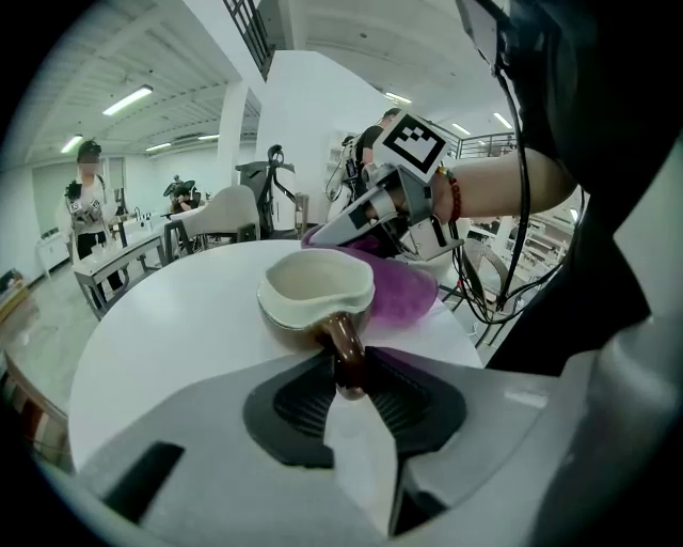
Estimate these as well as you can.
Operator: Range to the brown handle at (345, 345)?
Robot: approximately 8.6 cm
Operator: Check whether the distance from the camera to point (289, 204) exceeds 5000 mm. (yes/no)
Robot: no
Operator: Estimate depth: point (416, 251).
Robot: approximately 18.3 cm
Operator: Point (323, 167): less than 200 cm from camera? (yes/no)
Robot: no
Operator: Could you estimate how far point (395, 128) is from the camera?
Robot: approximately 12.0 cm
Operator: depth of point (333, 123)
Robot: approximately 242.0 cm
